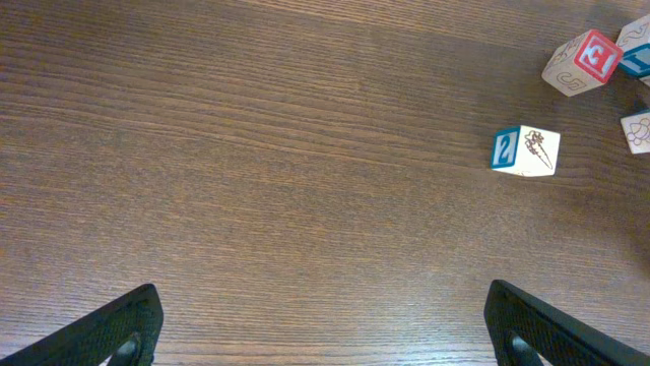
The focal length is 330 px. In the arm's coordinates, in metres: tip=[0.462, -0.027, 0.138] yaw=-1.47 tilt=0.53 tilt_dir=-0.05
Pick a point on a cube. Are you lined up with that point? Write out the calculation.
Cube: at (524, 150)
Going straight down, the gripper lands at: (305, 242)
Offset right in the picture: about 0.149 m
Offset up in the picture: about 0.066 m
Picture right, in the arm's axes = (cos(yaw), sin(yaw)) = (cos(-1.47), sin(-1.47)) = (0.101, -0.995)
Picture up, in the arm's axes = (-sin(yaw), cos(yaw)) = (0.995, 0.101)
Move = offset right * picture right + offset up * picture up = 0.149 * (0.101, -0.995) + 0.066 * (0.995, 0.101) = (0.081, -0.142) m
Target = tip + move = (0.462, -0.027) + (0.081, -0.142) = (0.543, -0.169) m
Distance to move = sqrt(0.081^2 + (-0.142)^2) = 0.163 m
Lined up (within 0.02 m)? 0.163 >= 0.02, so no
